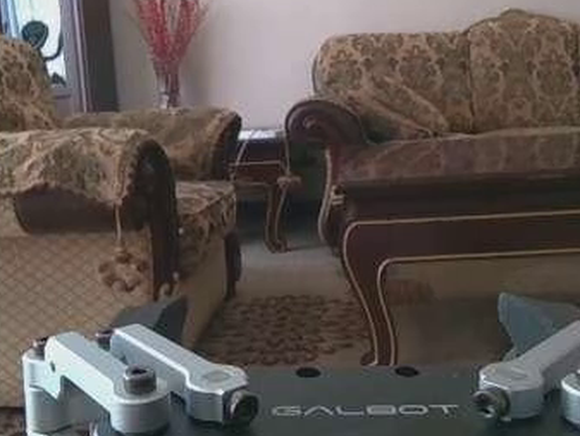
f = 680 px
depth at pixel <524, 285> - 2.3 metres
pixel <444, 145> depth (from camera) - 2.2 metres
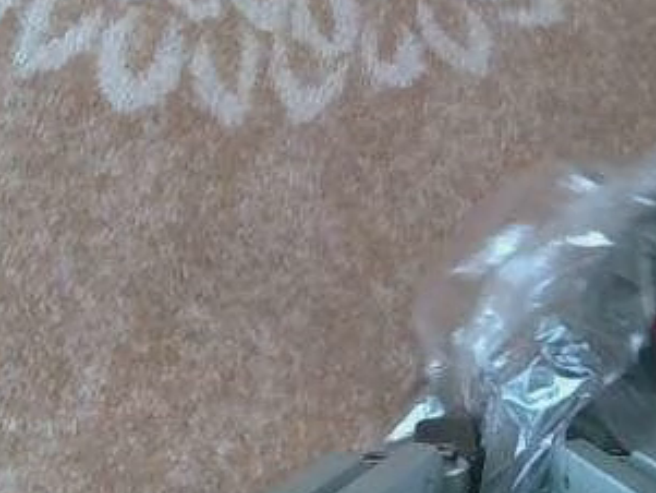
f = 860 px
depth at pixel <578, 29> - 0.5 metres
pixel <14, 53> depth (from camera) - 0.4 metres
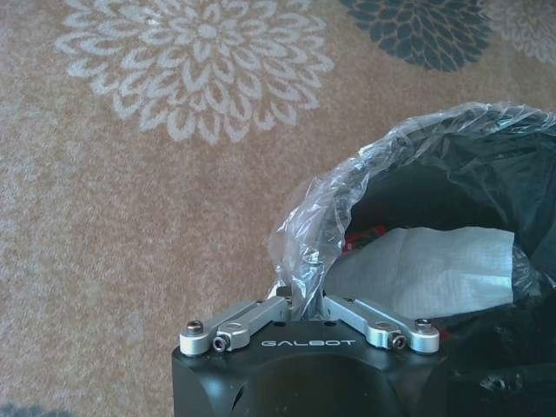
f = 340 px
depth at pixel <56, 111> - 0.5 metres
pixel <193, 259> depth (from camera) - 0.5 metres
